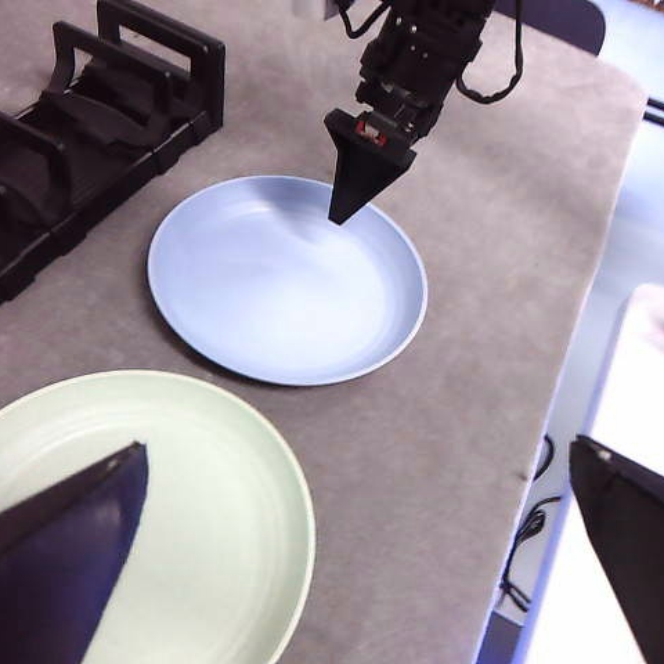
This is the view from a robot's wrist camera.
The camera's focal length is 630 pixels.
Input: Shift needed to aim at the shallow round pale green plate at pixel <219, 512>, excluding any forward motion? In cm, please. Number only. Count right and up as positive.
Output: [-7.9, -14.7]
Input: Tell me the distance from the viewpoint to the shallow round pale green plate at pixel <219, 512>. In cm, please. Number only.
Output: 35.4
